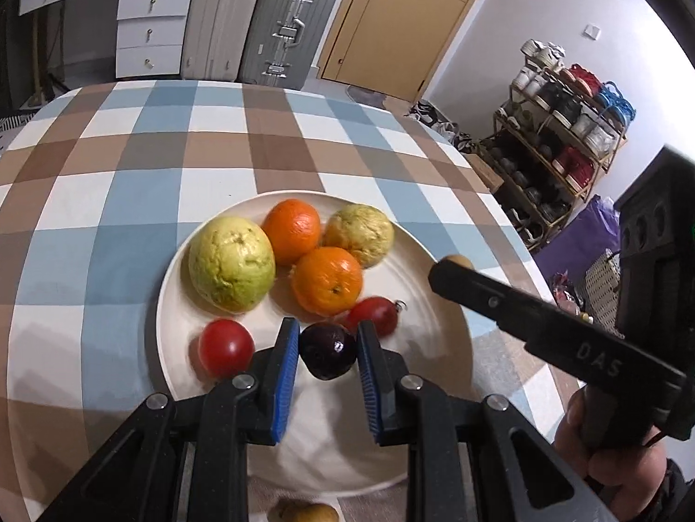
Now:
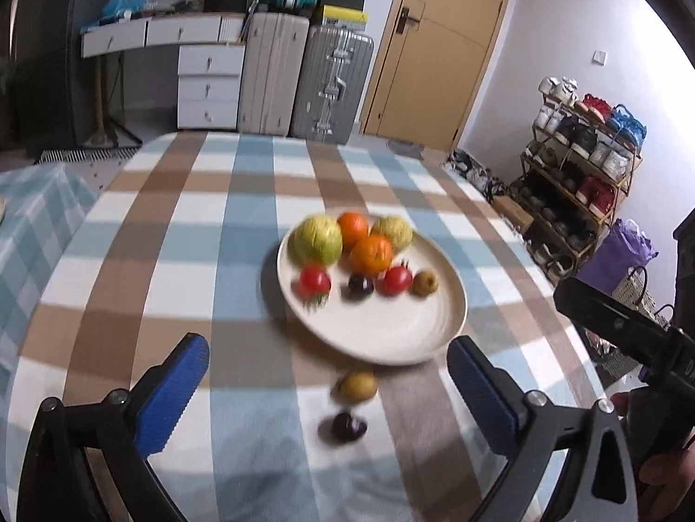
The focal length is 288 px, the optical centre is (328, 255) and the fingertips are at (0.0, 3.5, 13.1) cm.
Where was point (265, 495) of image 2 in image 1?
out of view
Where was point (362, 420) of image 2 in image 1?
out of view
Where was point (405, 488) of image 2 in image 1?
out of view
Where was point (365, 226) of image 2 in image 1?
[316, 226]
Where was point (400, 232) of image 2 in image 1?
[376, 236]
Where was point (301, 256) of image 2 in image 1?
[201, 294]
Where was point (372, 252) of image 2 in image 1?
[328, 282]
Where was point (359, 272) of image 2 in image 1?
[304, 313]
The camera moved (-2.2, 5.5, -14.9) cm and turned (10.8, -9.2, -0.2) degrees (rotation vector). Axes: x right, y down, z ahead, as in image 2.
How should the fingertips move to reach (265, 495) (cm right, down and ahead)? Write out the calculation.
In image 1: out of view, so can't triangulate
Depth by eye ~ 15.2 cm
Right of the camera ~ -4.7 cm
Down from the camera ~ 17.7 cm
Offset = (right, down, depth) - fingertips = (-4.7, 17.7, 15.2) - (0.0, 3.5, 13.1) = (-4.7, 14.2, 2.1) cm
Between the fingers? no
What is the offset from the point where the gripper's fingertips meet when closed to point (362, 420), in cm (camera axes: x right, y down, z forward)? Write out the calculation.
In image 1: out of view, so can't triangulate
Depth by eye ~ 20.1 cm
Right of the camera ~ 2.7 cm
Down from the camera ~ 13.2 cm
Offset = (right, down, depth) - fingertips = (2.7, 13.2, 20.1) - (0.0, 3.5, 13.1) = (2.7, 9.7, 7.0) cm
Between the fingers? no
